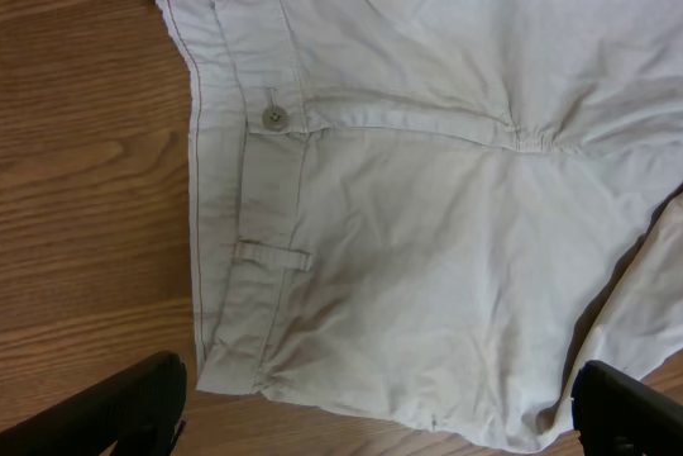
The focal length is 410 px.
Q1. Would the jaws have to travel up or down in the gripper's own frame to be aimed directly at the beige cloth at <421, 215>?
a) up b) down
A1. b

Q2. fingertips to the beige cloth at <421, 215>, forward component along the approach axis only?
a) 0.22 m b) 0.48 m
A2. a

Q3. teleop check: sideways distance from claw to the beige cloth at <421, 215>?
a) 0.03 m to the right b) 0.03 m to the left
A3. a

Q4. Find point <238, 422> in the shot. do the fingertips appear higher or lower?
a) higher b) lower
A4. a

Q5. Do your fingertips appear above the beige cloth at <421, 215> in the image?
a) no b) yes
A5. a

